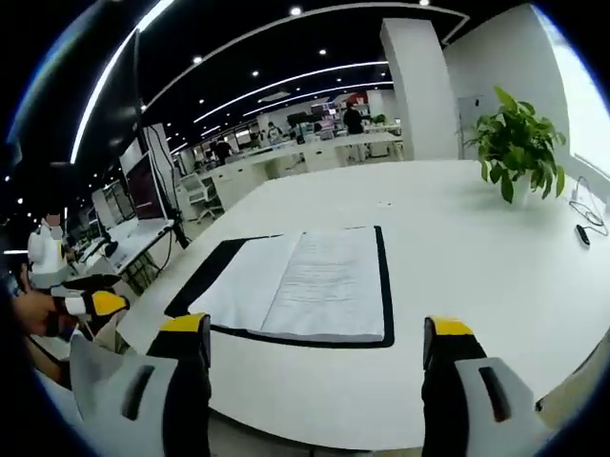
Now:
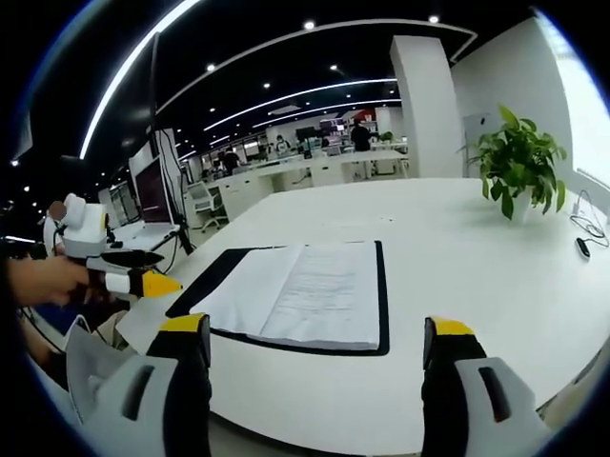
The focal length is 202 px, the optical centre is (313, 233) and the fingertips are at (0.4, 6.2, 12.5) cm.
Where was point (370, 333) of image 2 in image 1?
[374, 324]
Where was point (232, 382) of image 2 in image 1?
[235, 380]
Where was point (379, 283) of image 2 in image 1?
[381, 270]
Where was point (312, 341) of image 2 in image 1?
[315, 334]
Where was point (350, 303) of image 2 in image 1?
[352, 293]
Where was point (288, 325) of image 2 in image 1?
[289, 318]
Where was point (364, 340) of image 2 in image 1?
[367, 331]
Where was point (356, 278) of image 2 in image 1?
[358, 266]
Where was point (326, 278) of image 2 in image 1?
[326, 267]
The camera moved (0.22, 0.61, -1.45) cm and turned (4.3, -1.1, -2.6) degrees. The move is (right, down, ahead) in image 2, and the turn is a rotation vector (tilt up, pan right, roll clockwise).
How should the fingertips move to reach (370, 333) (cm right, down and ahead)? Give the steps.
Match in image 1: (374, 324)
Lens distortion: too large to triangulate
Depth: about 25.3 cm
Right of the camera: about 8.1 cm
Down from the camera: about 14.2 cm
Offset = (right, down, depth) - fingertips = (8.1, 14.2, 25.3) - (0.4, 6.2, 12.5) = (7.7, 8.0, 12.8) cm
Is that point where the fingertips would close? no
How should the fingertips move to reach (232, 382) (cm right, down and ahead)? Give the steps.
Match in image 1: (235, 380)
Lens distortion: too large to triangulate
Depth: about 21.7 cm
Right of the camera: about -11.8 cm
Down from the camera: about 21.7 cm
Offset = (right, down, depth) - fingertips = (-11.8, 21.7, 21.7) - (0.4, 6.2, 12.5) = (-12.2, 15.5, 9.2) cm
Is that point where the fingertips would close? no
